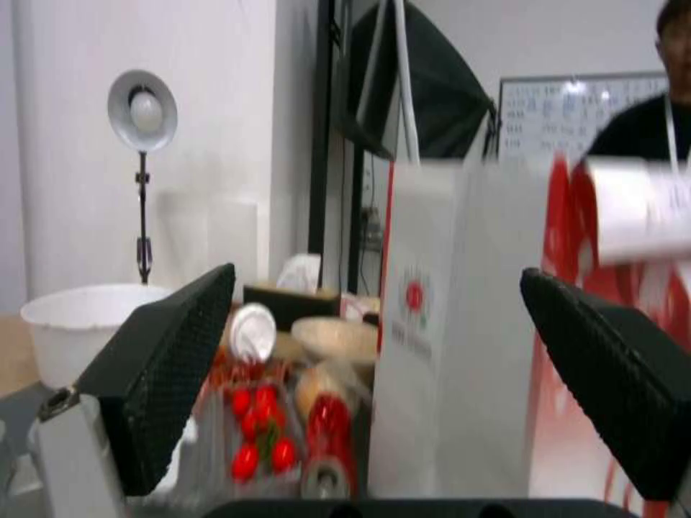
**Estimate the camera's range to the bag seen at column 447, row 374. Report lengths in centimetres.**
27.4 centimeters.

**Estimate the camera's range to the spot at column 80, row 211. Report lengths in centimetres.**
109.3 centimeters.

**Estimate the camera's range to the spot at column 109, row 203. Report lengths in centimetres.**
106.0 centimeters.

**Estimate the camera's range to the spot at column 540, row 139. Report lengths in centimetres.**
213.9 centimeters.

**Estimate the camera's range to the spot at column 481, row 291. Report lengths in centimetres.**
24.0 centimeters.

